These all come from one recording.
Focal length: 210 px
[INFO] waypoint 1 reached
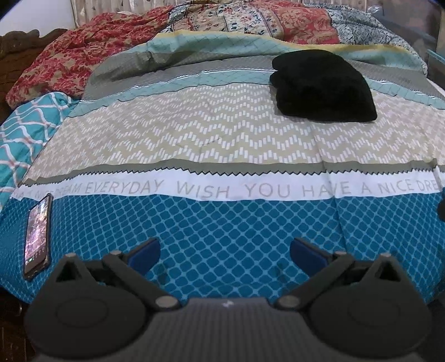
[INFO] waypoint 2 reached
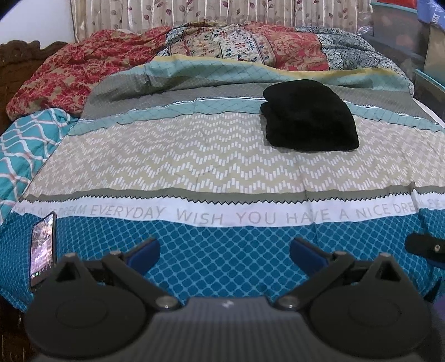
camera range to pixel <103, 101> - 23.9 inches.
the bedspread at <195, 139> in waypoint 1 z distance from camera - 12.1 inches.
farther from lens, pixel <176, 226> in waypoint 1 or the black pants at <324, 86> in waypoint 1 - The black pants at <324, 86> in waypoint 1.
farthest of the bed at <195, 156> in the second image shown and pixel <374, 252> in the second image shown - The bed at <195, 156> in the second image shown.
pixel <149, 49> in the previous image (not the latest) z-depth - 21.7 inches.
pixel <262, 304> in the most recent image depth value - 2.3 inches.
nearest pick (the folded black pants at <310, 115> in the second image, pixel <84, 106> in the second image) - The folded black pants at <310, 115> in the second image.
